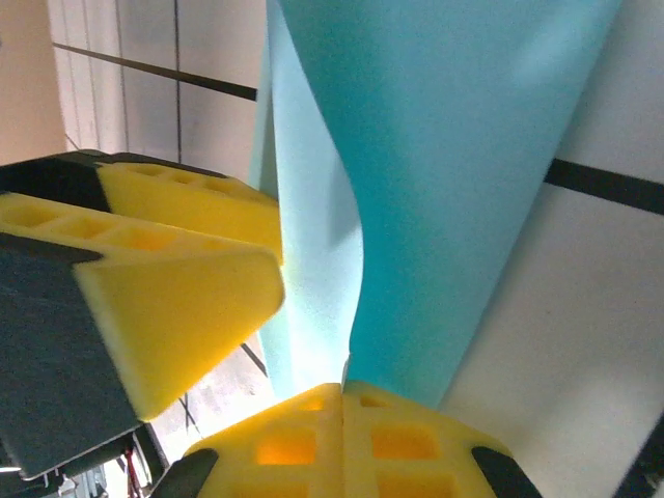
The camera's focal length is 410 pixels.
checking depth order, the point at column 381, row 80 or the point at column 186, row 60 nearer the camera? Answer: The point at column 381, row 80
checking depth order, the point at column 332, row 370 or the point at column 502, row 100 nearer the camera? Answer: The point at column 502, row 100
checking depth order, the point at column 305, row 48 or the point at column 538, row 324 nearer the camera? Answer: The point at column 538, row 324
the depth at the point at column 442, row 174? Answer: Approx. 8.0 cm
